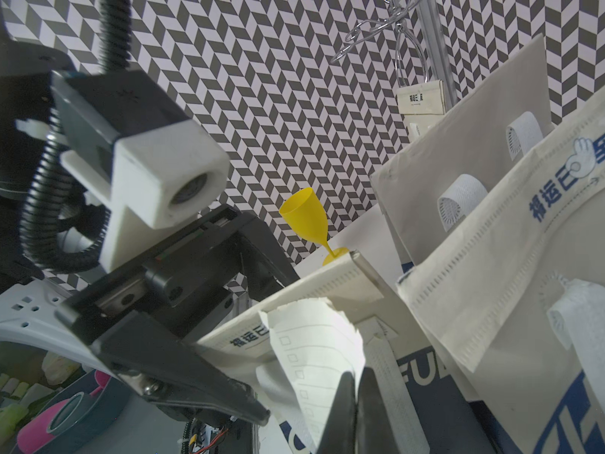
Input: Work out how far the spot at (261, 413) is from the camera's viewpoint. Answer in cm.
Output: 13.6 cm.
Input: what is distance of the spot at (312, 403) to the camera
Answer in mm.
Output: 120 mm.
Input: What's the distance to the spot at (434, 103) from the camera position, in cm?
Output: 25.4 cm.
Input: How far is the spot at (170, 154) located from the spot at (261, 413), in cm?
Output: 12.5 cm.
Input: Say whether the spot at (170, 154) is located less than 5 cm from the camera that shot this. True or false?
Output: False.
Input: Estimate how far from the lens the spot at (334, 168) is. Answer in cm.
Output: 65.7 cm.
